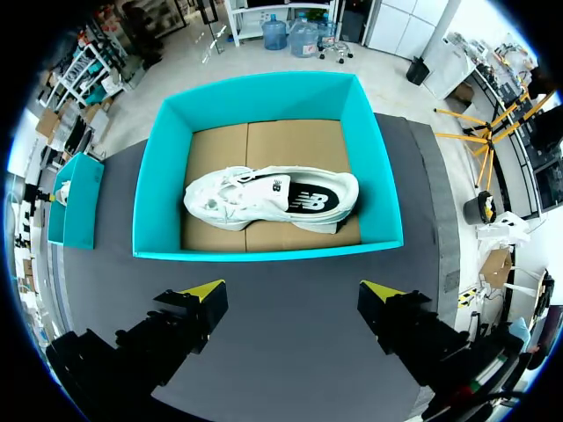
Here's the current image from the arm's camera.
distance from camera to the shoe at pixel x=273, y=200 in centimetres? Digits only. 23.9
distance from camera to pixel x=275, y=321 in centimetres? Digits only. 30.6
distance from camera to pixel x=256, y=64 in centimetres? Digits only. 142.6
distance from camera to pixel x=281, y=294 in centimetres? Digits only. 31.6
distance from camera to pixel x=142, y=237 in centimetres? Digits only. 21.3
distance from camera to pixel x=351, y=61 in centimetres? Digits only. 144.6
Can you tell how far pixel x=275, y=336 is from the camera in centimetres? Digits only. 30.0
